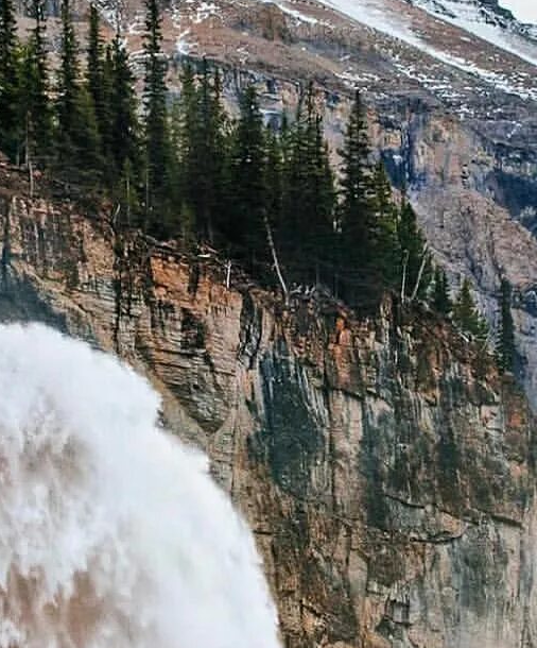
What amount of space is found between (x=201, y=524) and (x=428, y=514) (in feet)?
59.7

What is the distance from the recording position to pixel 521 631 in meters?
69.8

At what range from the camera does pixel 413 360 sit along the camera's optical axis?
6618cm

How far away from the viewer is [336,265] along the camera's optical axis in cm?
6580

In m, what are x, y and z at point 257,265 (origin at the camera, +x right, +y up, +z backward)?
(-0.46, 2.40, -63.32)

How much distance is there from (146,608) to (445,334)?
29.7m

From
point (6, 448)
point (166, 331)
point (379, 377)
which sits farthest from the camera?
point (379, 377)

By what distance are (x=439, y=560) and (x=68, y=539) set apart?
88.1 ft

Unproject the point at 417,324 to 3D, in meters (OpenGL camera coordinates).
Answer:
(6.39, -0.01, -67.40)

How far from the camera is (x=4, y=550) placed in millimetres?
39488

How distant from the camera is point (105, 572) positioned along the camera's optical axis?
41939 millimetres

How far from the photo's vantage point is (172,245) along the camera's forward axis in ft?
182

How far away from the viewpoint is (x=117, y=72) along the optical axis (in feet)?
224

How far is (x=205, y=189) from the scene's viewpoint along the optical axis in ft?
211

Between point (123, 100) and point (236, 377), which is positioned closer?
point (236, 377)

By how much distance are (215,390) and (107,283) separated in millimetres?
5750

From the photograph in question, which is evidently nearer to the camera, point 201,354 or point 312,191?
point 201,354

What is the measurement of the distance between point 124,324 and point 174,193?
43.7ft

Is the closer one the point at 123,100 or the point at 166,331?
the point at 166,331

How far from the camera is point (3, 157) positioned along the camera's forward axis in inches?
2072

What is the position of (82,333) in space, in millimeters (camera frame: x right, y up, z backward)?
(-6041, -294, -50293)

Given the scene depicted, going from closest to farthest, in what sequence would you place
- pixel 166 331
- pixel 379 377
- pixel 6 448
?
1. pixel 6 448
2. pixel 166 331
3. pixel 379 377

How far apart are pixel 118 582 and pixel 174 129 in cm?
3682
